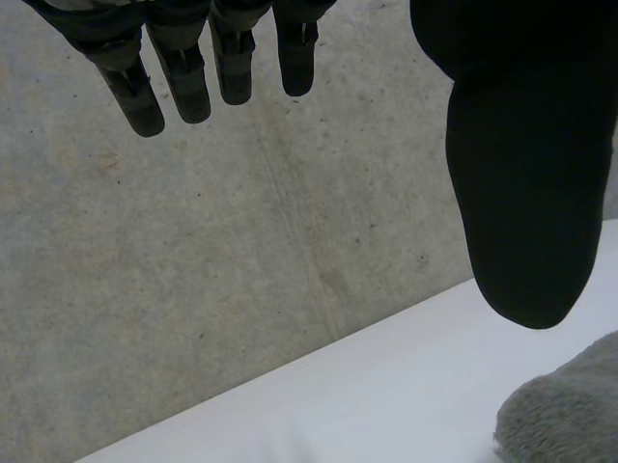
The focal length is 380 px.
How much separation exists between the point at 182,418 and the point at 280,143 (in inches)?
18.51

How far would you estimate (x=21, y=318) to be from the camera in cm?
54.5

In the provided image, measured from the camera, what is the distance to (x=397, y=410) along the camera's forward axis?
15.64 inches

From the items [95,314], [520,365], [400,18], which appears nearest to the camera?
[520,365]

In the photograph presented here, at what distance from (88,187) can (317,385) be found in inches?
17.79

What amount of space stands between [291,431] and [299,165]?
42.1 cm

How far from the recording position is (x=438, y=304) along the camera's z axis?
2.192ft

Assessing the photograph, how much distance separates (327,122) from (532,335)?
46.6cm

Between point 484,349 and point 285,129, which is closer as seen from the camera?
point 484,349

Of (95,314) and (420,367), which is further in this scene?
(95,314)

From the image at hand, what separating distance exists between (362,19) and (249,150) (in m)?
0.343

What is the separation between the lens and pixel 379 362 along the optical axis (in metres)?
0.523

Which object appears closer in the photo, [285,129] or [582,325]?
[582,325]

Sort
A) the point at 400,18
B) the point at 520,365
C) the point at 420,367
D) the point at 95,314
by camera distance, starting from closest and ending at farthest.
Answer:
the point at 520,365 < the point at 420,367 < the point at 95,314 < the point at 400,18

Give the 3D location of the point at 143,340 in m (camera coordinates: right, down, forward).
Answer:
(-0.259, 0.165, 0.586)

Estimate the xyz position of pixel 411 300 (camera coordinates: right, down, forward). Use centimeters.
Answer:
(19.1, 12.4, 71.0)

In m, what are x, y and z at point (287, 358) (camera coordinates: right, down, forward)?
(-0.038, 0.210, 0.642)

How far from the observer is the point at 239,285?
0.630 meters

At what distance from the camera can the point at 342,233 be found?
0.682 metres

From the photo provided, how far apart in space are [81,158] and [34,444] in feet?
1.386

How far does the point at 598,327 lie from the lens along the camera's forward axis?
0.401 m

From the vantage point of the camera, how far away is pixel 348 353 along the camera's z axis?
59.4 cm

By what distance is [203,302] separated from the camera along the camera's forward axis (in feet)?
2.012
